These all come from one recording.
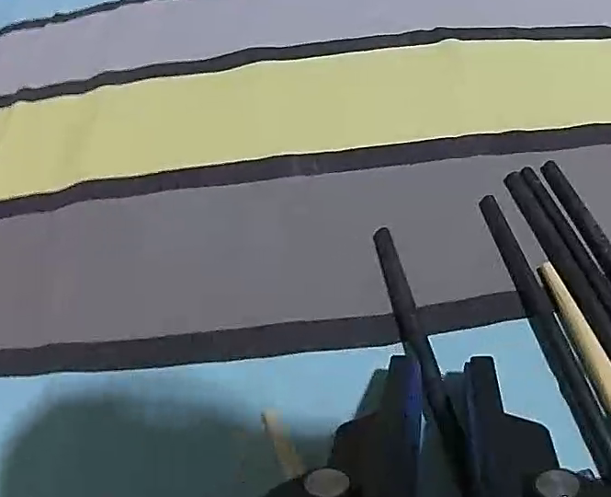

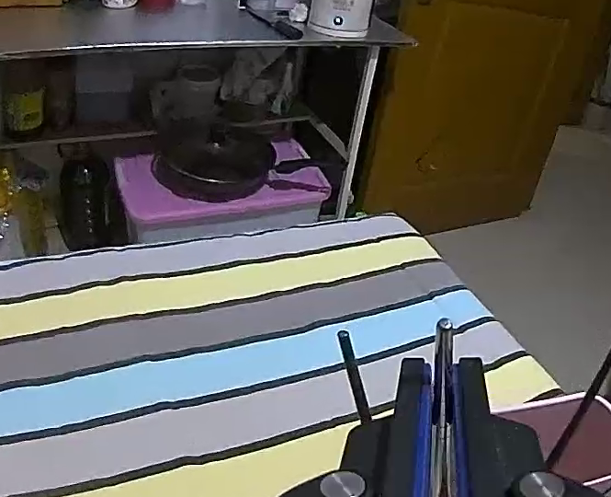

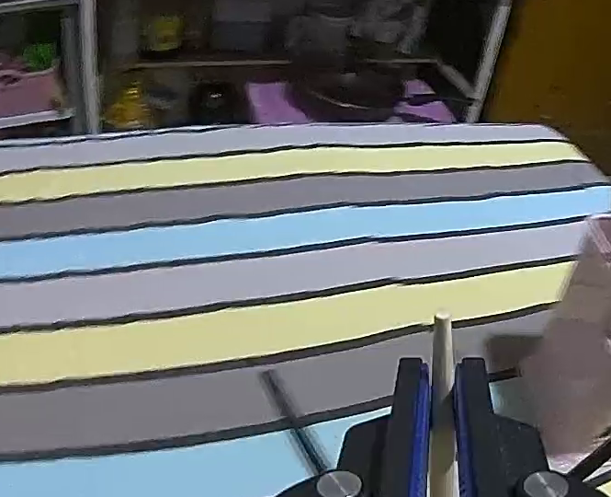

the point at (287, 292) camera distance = 16.8 in
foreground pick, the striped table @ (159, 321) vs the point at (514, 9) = the striped table @ (159, 321)
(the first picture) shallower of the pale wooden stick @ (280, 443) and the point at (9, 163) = the pale wooden stick @ (280, 443)
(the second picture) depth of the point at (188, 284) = 20.7 in
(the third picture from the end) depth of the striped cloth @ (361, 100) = 6.7 in
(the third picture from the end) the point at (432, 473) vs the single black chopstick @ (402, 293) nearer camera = the point at (432, 473)
